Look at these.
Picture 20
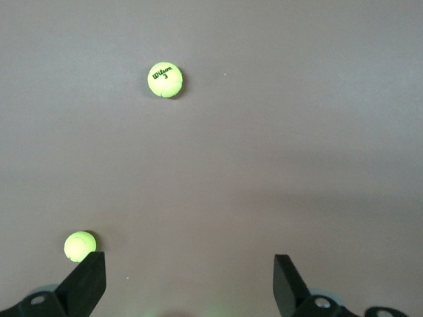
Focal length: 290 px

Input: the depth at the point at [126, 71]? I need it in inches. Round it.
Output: 24
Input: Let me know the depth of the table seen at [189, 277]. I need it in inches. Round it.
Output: 27
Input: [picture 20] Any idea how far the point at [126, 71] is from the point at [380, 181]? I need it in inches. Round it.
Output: 24
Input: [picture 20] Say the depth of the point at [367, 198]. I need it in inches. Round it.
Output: 25
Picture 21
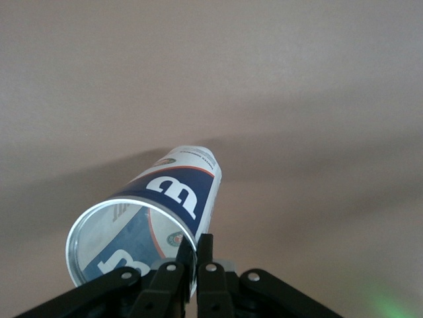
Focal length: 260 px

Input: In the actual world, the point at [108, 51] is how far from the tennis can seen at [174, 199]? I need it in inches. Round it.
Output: 11
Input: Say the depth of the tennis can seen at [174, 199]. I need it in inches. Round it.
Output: 6
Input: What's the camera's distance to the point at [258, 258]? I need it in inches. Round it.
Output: 18
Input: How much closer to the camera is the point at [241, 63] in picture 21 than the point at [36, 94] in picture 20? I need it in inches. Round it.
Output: 9
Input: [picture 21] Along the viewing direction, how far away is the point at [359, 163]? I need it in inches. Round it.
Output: 19
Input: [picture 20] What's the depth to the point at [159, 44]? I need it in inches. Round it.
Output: 24
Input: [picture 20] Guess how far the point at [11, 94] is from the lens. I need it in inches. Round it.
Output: 25
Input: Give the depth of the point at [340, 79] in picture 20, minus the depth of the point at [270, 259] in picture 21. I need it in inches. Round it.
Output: 5
